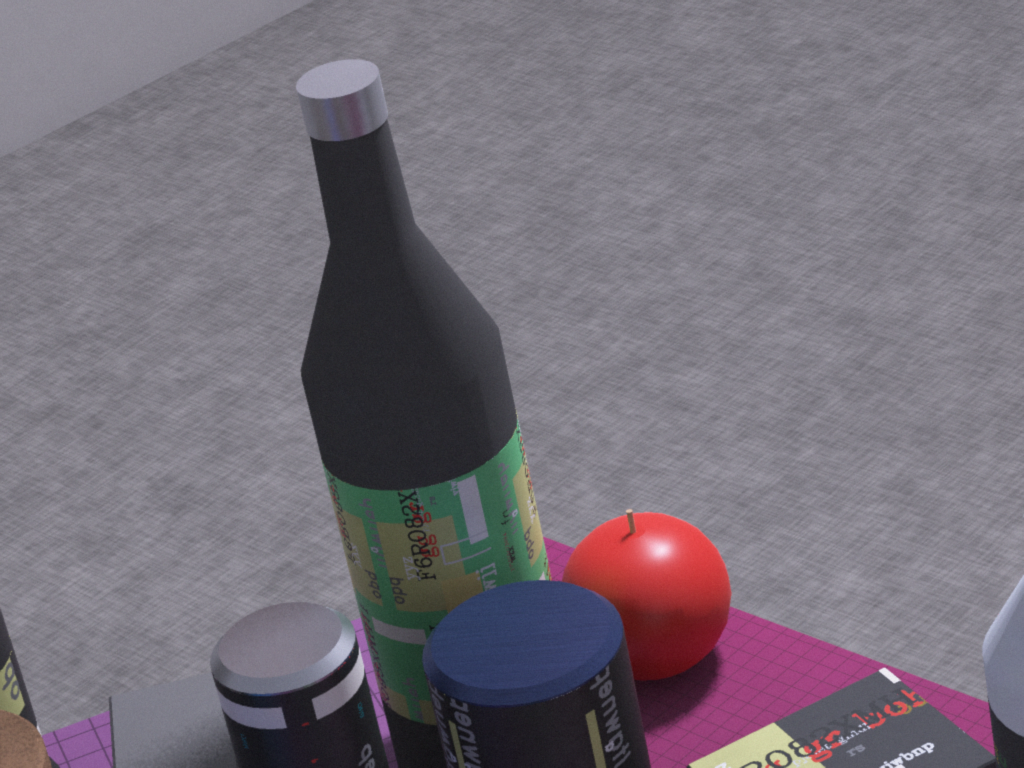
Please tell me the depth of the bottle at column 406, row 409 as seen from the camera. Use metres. 1.16 m
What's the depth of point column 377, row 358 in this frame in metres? 1.16 m
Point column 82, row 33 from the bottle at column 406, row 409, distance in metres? 2.83 m
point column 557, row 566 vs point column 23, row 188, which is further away point column 23, row 188
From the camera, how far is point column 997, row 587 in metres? 2.79 m
